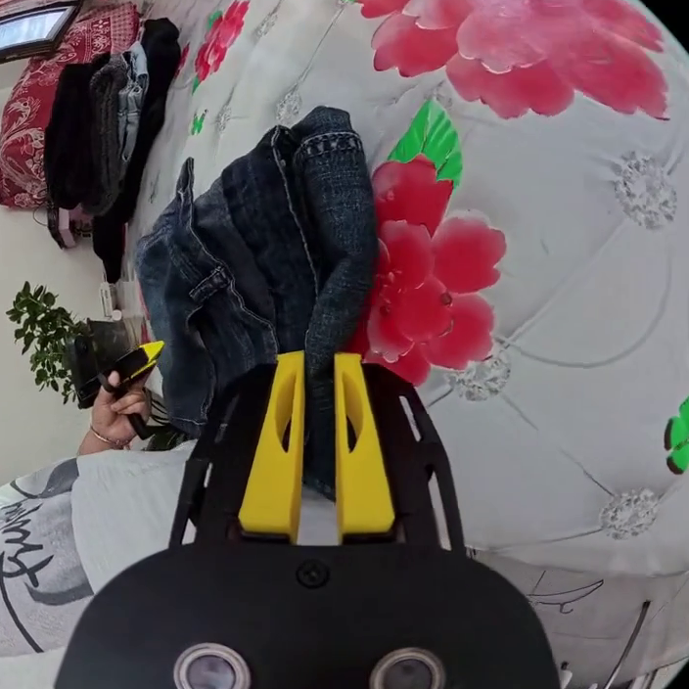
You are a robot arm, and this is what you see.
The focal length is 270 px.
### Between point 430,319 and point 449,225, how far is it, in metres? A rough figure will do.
Roughly 0.07 m

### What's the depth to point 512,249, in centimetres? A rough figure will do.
Roughly 16 cm

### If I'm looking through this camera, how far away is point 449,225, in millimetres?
Roughly 186 mm

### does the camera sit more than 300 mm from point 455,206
Nope

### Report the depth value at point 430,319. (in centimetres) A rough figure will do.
Roughly 21 cm

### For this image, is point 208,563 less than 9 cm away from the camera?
Yep

